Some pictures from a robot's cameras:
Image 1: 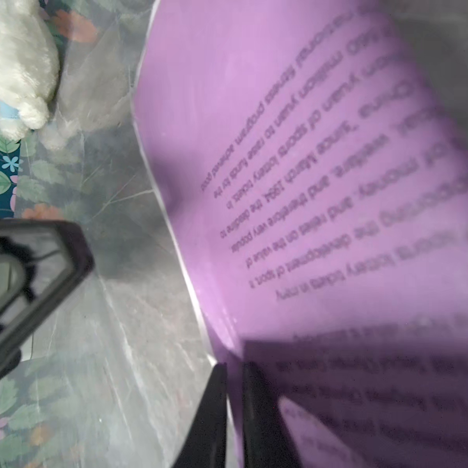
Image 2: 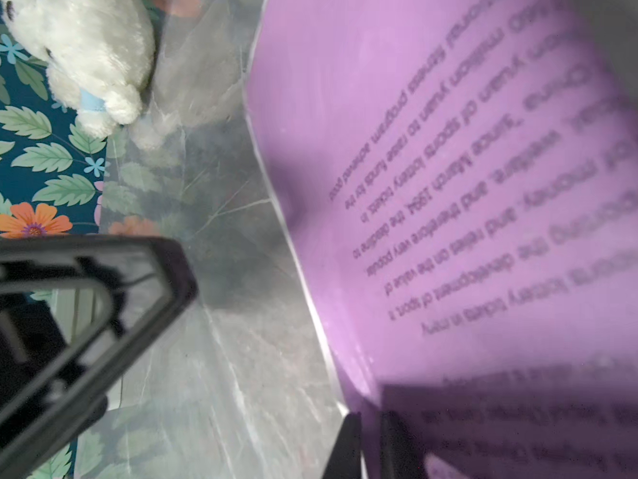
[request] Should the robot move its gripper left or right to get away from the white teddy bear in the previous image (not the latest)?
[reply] right
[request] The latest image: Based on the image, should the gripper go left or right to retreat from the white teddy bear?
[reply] right
